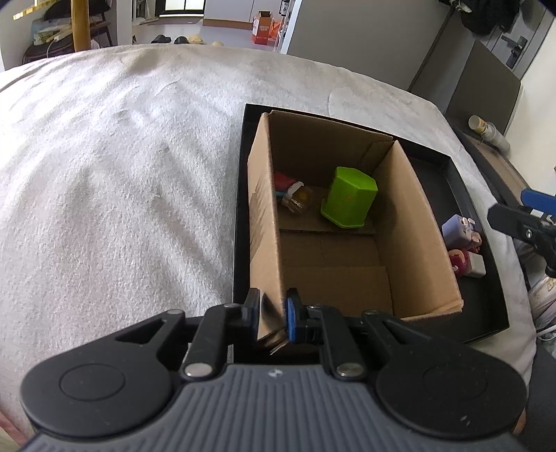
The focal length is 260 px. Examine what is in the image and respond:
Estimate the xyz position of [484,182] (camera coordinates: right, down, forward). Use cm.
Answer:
(50.7, -12.1, 46.8)

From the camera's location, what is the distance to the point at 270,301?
14.3 centimetres

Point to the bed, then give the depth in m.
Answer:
(122, 174), 0.274 m

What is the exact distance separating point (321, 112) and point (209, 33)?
214.8cm

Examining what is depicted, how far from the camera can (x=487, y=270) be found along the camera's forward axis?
31.6cm

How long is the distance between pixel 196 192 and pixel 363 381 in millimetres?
263

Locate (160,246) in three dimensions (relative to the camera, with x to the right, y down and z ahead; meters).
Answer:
(-0.113, 0.013, 0.240)

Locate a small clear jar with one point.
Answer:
(299,200)

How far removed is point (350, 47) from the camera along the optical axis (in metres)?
1.251

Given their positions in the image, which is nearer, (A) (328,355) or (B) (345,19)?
(A) (328,355)

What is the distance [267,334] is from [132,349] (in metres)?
0.092

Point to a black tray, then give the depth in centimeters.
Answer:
(483, 303), 29.4 centimeters

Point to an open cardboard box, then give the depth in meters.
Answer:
[400, 223], 0.237 meters

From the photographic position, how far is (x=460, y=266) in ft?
0.914

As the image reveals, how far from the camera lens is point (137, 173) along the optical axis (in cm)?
27.8

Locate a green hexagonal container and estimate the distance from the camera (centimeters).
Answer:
(349, 196), 24.8 centimeters

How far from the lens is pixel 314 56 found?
132.4cm

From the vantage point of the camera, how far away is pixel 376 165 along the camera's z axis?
0.270m

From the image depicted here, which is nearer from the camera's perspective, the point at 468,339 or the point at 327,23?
the point at 468,339

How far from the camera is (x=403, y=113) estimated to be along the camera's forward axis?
0.552 metres

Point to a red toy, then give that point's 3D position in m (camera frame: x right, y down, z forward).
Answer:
[283,181], at (0.009, -0.053, 0.264)

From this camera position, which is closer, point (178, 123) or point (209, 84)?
point (178, 123)

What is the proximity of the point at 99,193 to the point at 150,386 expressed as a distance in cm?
28.6
